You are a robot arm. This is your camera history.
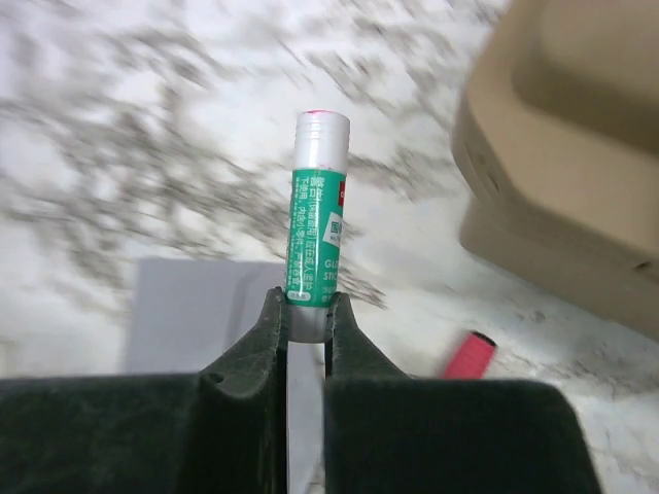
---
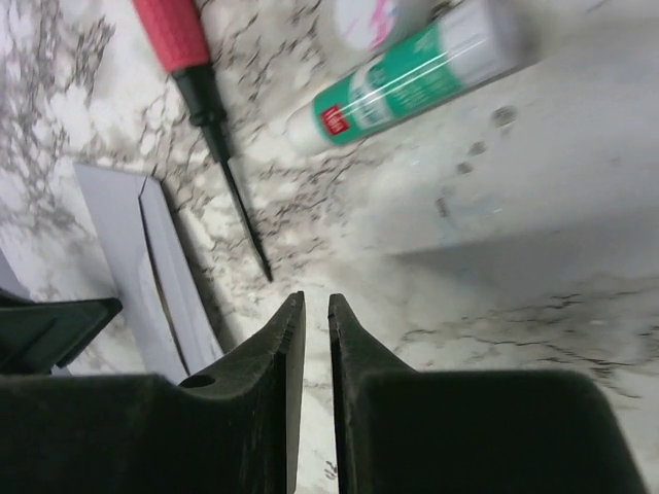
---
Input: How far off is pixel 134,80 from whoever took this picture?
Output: I'd say 22 cm.
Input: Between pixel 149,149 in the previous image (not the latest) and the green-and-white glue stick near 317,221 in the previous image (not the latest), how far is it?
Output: Somewhere around 27 cm.
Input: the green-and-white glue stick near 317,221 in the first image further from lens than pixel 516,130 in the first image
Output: yep
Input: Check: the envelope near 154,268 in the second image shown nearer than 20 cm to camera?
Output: nope
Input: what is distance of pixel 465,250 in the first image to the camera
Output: Estimated at 29 cm.
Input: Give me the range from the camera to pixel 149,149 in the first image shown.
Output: Maybe 35 cm.
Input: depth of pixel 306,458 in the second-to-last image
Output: Estimated at 27 cm.
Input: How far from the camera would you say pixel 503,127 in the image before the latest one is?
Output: Around 11 cm.
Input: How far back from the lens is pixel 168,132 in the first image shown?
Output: It's roughly 35 cm from the lens.
